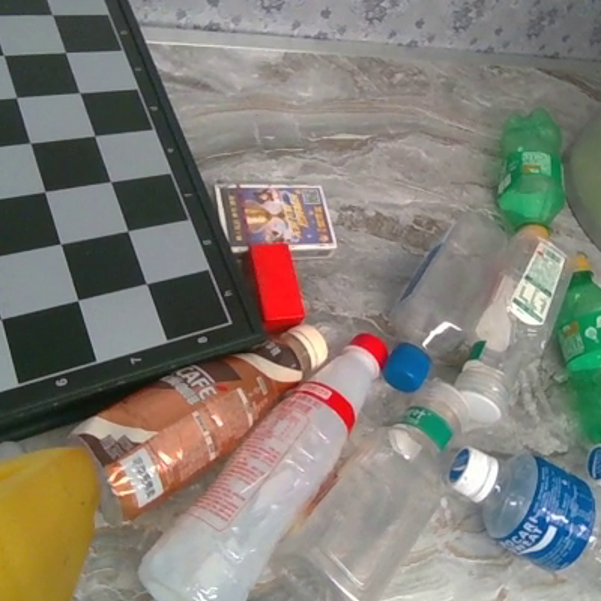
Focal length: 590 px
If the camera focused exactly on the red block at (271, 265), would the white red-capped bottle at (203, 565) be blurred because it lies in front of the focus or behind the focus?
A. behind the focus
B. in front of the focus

B

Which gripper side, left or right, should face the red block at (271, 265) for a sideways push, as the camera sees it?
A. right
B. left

B

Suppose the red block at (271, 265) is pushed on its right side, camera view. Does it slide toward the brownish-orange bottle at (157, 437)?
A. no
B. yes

B

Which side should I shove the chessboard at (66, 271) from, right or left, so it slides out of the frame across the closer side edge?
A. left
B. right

B

